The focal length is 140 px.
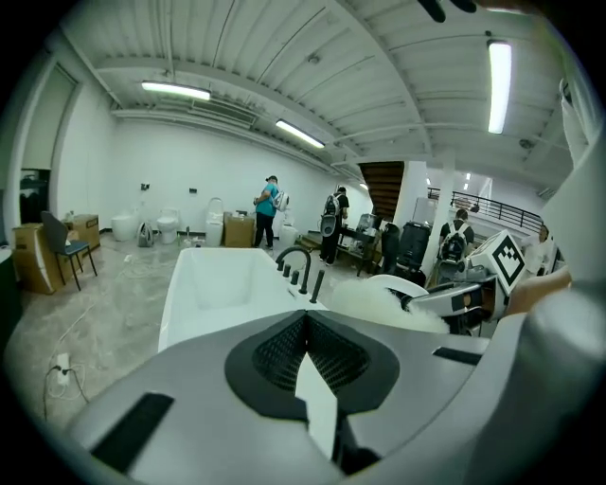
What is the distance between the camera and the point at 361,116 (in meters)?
1.912

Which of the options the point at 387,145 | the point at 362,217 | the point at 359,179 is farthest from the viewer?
the point at 359,179

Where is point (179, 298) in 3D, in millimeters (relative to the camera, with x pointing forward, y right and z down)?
(556, -625, 285)

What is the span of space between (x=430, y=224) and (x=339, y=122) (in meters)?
3.436

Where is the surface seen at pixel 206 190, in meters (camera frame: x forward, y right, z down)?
(2.783, -2.203, -1.164)

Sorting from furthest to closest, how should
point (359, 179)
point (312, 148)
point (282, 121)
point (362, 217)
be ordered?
point (359, 179), point (362, 217), point (312, 148), point (282, 121)

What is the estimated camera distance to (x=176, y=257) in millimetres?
1792

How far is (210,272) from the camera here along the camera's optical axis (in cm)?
108.2

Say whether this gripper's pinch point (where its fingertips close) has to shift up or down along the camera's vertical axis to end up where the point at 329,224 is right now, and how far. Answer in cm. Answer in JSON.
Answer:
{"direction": "up", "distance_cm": 40.2}

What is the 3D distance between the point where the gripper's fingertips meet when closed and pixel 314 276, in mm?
2416

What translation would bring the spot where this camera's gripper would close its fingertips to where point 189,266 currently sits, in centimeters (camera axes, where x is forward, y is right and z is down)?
(86.3, -93.4, 14.5)

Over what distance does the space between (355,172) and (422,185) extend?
2.231 metres

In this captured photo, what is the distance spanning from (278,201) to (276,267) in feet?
6.290

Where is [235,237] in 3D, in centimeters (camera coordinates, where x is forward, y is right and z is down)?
(276.3, -140.9, -10.0)

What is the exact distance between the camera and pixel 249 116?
7.088 ft

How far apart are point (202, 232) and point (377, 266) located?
3.715m

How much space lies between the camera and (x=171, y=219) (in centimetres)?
214.2

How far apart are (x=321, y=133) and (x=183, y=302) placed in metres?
3.646

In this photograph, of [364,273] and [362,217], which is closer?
[364,273]

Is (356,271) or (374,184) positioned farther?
(374,184)

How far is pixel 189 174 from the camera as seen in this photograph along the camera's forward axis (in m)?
2.464

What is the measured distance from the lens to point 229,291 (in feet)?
3.779

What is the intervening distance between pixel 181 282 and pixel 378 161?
13.384 ft

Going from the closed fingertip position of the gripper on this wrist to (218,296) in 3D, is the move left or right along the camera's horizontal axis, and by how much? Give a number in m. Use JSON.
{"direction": "left", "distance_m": 0.747}

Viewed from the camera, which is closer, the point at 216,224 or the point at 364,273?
the point at 216,224

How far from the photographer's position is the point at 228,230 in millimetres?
2658

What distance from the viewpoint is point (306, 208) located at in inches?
177.93
